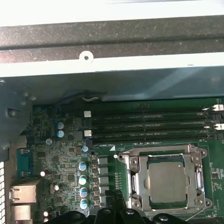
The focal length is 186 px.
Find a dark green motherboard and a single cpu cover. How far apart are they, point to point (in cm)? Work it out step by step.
Dark green motherboard: at (66, 187), depth: about 20.9 cm
Single cpu cover: at (166, 150), depth: about 20.9 cm
Offset in the image plane: about 12.1 cm
Depth offset = 20.9 - 20.9 = 0.0 cm
Distance = sqrt(offset in the image plane^2 + depth offset^2) = sqrt(12.1^2 + 0.0^2) = 12.1 cm
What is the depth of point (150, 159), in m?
0.206
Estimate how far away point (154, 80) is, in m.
0.143
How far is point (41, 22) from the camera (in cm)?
6.7
